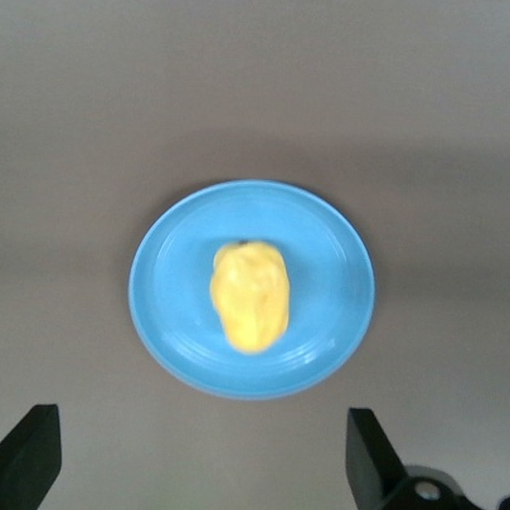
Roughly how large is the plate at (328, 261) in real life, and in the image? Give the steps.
Real size ~ 20.0 cm
Opposite edges: (129, 289), (374, 289)
Apparent size = 374 - 129 = 245 px
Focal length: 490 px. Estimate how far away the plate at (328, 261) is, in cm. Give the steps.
Depth = focal length * real size / apparent size = 490 * 20.0 / 245 = 40.0 cm
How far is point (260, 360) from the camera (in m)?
0.43
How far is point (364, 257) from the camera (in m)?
0.38
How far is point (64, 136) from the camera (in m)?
0.37
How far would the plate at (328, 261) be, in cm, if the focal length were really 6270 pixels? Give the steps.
Depth = focal length * real size / apparent size = 6270 * 20.0 / 245 = 511.8 cm
